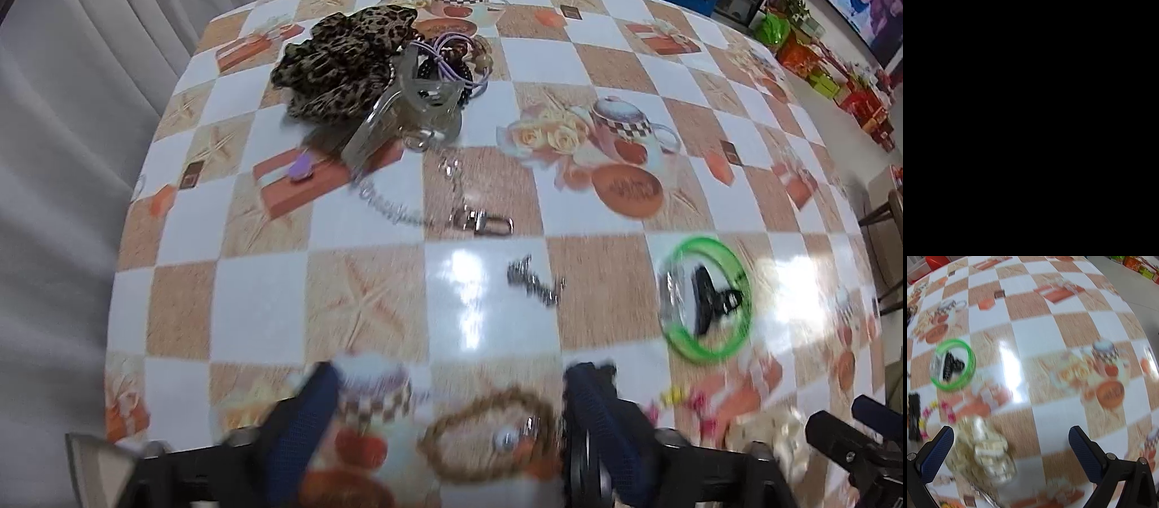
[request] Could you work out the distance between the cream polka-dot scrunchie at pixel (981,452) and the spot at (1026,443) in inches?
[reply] 2 inches.
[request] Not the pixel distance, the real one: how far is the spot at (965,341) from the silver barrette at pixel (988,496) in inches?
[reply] 9 inches.
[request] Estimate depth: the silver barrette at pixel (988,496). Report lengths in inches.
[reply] 5 inches.
